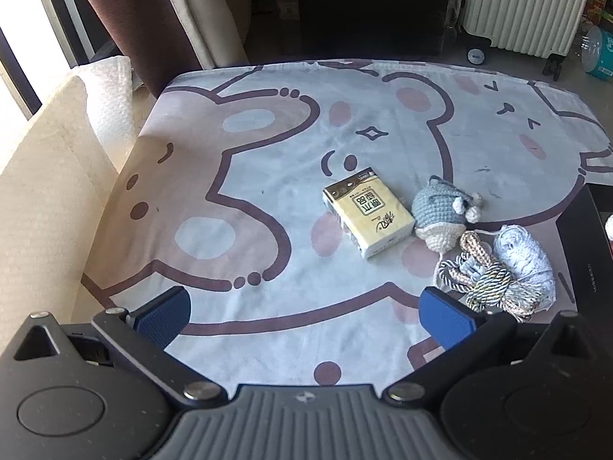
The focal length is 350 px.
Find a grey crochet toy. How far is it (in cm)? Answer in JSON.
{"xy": [439, 211], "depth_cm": 28.0}
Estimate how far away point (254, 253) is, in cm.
31.5
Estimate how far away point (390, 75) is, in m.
0.455
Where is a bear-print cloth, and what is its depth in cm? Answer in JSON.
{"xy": [258, 148], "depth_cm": 39.4}
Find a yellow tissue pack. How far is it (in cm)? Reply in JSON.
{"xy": [368, 213], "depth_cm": 30.3}
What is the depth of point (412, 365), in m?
0.248
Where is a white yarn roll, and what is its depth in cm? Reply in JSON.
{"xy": [524, 255], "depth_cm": 25.3}
